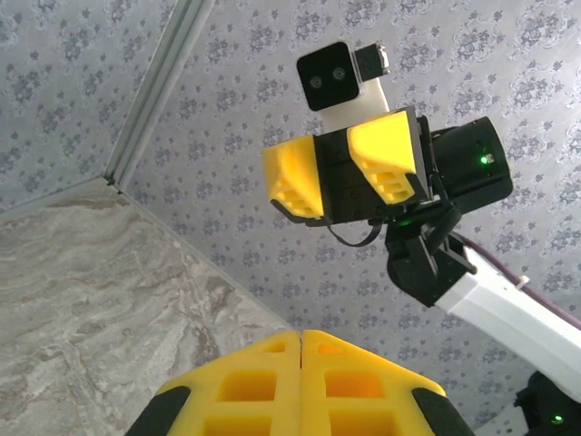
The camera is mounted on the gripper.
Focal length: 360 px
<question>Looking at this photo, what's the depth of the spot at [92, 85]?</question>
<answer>57.5 cm.</answer>
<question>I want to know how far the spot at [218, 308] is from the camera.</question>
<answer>69.7 cm.</answer>
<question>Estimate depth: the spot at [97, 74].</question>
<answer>56.5 cm.</answer>
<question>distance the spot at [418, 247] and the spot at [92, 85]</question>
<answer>56.6 cm.</answer>
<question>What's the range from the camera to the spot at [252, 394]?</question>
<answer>7.4 cm.</answer>
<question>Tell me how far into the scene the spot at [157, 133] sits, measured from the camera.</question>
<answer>75.9 cm.</answer>
